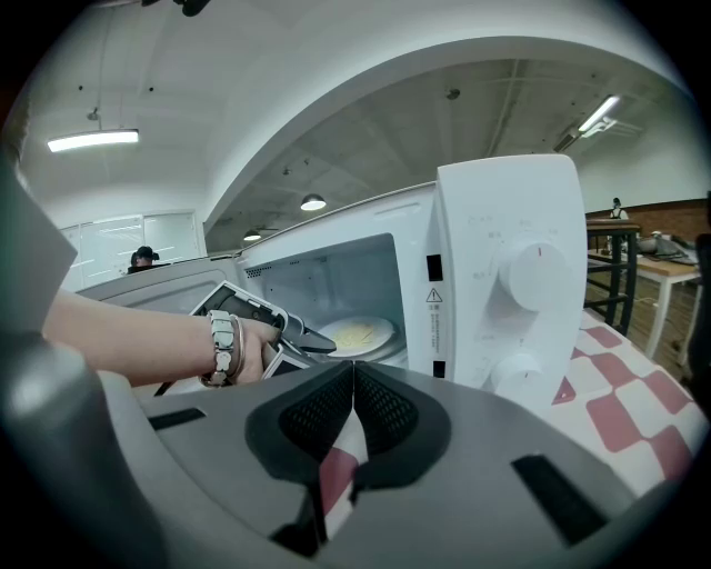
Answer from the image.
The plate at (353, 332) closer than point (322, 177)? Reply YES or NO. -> YES.
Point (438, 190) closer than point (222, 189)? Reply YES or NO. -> YES.
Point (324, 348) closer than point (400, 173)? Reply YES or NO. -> YES.
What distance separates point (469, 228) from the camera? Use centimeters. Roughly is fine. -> About 9 centimetres.
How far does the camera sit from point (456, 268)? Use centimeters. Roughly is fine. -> About 10 centimetres from the camera.
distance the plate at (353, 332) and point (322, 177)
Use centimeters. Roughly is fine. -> ~464 centimetres
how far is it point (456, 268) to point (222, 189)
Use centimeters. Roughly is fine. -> About 282 centimetres.
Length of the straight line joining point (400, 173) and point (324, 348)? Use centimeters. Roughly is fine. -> The distance is about 544 centimetres.
